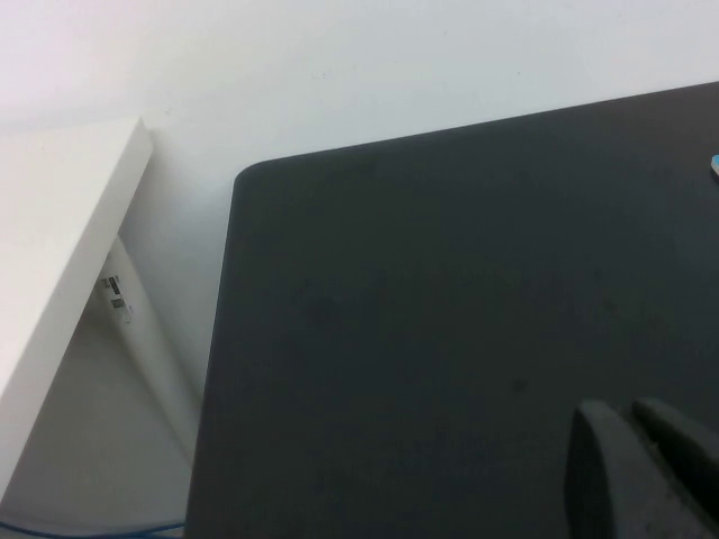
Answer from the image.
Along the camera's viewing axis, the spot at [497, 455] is 0.367 m out.
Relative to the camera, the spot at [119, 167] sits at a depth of 0.575 m.
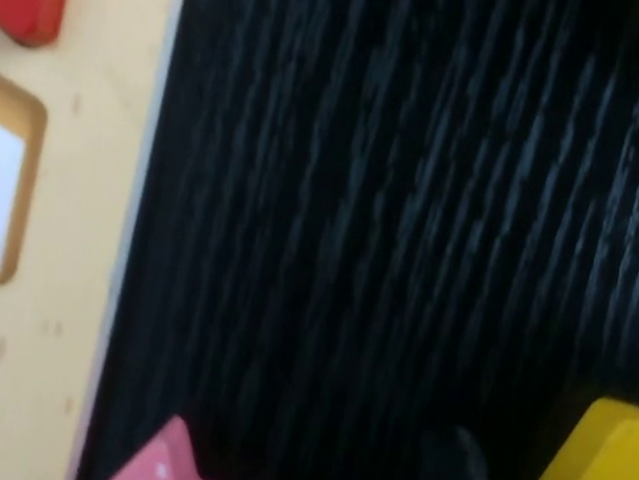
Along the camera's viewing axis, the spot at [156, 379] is 0.112 m out.
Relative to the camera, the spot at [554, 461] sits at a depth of 0.112 m.
